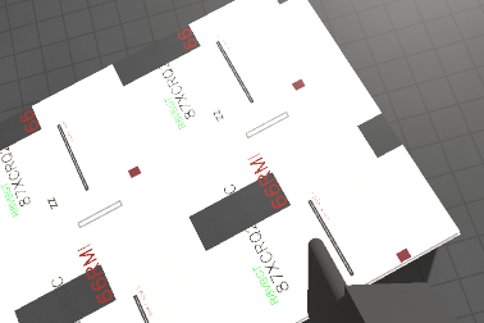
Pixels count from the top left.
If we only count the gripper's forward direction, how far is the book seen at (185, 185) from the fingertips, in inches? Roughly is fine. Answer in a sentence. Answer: Depth-wise, along the approach, the book seen at (185, 185) lies in front of the fingers by 4 inches.
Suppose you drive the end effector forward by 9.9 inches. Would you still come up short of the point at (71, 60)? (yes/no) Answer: No
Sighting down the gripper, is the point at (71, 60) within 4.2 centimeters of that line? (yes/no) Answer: No
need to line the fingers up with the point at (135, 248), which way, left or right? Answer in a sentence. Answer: From the hand's current position, the point at (135, 248) is to the left.
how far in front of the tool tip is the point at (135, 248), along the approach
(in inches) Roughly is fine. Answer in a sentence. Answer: Measured along the approach axis, the fingertips are short of the point at (135, 248) by 4 inches.
